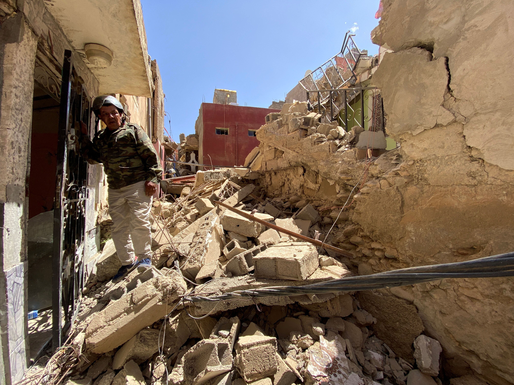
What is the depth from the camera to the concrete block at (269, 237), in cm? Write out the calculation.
Opposite edges: (257, 238), (280, 238)
True span across the view ≈ 33.9 cm
Span in the image = 280 − 257 = 23 px
Focal length ≈ 250 px
Depth = focal length × true span / span in the image = 250 × 33.9 / 23 = 368.5 cm
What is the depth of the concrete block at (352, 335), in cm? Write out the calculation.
Opposite edges: (352, 323), (352, 347)
True span across the view ≈ 24.1 cm
Span in the image = 347 − 323 = 24 px
Depth = focal length × true span / span in the image = 250 × 24.1 / 24 = 251.0 cm
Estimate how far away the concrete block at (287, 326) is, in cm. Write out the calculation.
Opposite edges: (275, 328), (302, 328)
True span across the view ≈ 27.8 cm
Span in the image = 302 − 275 = 27 px
Depth = focal length × true span / span in the image = 250 × 27.8 / 27 = 257.4 cm
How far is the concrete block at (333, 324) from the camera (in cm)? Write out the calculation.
Opposite edges: (325, 325), (344, 324)
True span across the view ≈ 20.1 cm
Span in the image = √((344 − 325)² + (325 − 324)²) = 19 px
Depth = focal length × true span / span in the image = 250 × 20.1 / 19 = 264.5 cm
